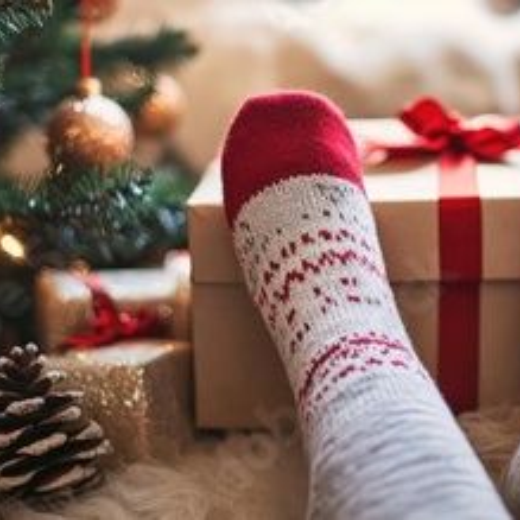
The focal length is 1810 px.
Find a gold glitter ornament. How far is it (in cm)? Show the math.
Pixel: (89, 129)
Opposite edges: (48, 122), (131, 138)
Apparent size = √((131 − 48)² + (138 − 122)²) = 85 px
Physical size ≈ 6.0 cm
Distance from the camera = focal length × physical size ÷ apparent size = 1810 × 6.0 ÷ 85 = 127.8 cm
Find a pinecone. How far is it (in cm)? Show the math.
Pixel: (36, 430)
Opposite edges: (1, 357), (65, 495)
Apparent size = √((65 − 1)² + (495 − 357)²) = 152 px
Physical size ≈ 9.8 cm
Distance from the camera = focal length × physical size ÷ apparent size = 1810 × 9.8 ÷ 152 = 116.7 cm
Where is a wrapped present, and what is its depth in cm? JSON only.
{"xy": [426, 260], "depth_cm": 125.7}
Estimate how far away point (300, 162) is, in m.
1.264
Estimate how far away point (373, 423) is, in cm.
104.3
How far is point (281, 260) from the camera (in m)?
1.207
